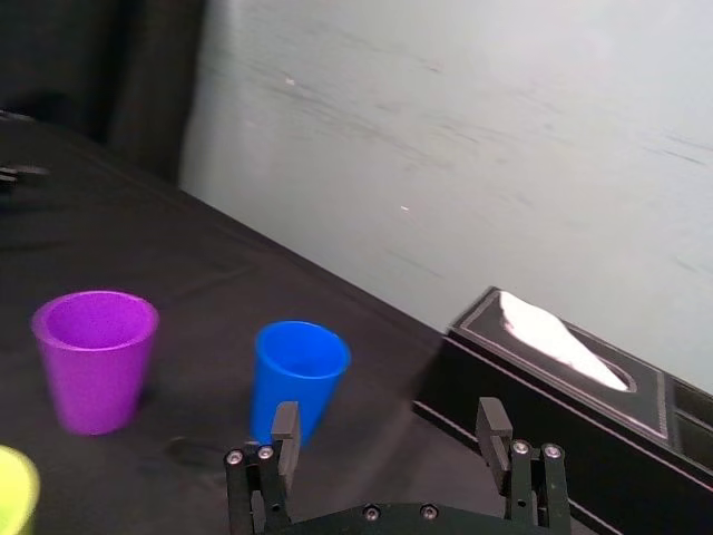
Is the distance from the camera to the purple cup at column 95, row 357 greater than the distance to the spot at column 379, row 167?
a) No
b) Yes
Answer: a) No
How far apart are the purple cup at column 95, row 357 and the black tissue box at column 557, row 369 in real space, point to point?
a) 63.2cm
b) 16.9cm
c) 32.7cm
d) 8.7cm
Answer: c) 32.7cm
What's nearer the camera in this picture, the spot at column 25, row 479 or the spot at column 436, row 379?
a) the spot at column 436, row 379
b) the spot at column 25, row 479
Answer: b) the spot at column 25, row 479
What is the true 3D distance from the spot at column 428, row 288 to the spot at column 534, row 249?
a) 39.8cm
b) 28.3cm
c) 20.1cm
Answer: c) 20.1cm
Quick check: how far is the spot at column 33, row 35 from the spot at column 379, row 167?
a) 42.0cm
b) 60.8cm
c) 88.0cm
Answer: b) 60.8cm
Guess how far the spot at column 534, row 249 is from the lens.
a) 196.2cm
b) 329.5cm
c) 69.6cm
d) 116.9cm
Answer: c) 69.6cm
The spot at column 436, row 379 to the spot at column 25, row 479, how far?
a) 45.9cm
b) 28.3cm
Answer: b) 28.3cm
